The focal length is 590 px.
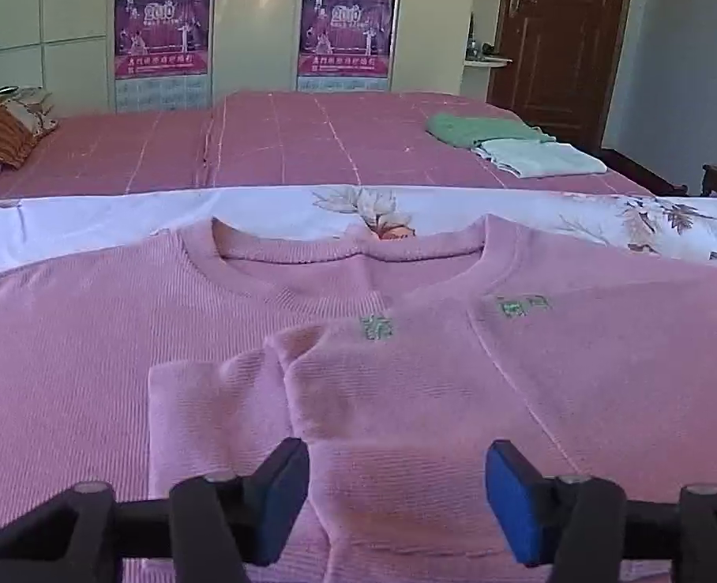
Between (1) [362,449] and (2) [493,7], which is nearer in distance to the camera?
(1) [362,449]

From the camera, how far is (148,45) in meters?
2.04

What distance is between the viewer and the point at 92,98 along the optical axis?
206.9 centimetres

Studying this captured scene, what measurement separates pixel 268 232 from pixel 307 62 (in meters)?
2.10

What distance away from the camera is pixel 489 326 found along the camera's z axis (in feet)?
0.84

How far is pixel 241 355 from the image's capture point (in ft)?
0.73

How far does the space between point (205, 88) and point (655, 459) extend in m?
2.28

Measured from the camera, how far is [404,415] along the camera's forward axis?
0.669 ft

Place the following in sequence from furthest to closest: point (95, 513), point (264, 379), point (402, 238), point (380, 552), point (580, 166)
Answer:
point (580, 166) > point (402, 238) > point (264, 379) > point (380, 552) > point (95, 513)

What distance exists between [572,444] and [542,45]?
3.11 meters

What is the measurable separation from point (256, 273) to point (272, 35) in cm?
211.8

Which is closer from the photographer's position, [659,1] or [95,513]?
[95,513]

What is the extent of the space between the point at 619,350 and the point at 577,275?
0.237 feet

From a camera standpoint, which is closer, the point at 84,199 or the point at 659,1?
the point at 84,199

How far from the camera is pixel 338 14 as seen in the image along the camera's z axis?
2.16 m

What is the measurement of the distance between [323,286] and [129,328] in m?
0.10

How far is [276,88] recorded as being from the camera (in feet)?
7.38

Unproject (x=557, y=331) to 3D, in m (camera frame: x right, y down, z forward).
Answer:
(0.091, 0.018, 0.258)

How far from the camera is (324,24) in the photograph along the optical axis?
2.17 metres

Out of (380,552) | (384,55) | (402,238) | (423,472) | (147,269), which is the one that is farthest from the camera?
(384,55)

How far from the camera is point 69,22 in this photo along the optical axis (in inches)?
74.67

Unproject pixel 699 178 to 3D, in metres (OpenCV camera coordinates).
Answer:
(1.735, -0.603, 2.632)

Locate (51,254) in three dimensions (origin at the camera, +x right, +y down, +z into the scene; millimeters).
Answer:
(-174, -22, 303)
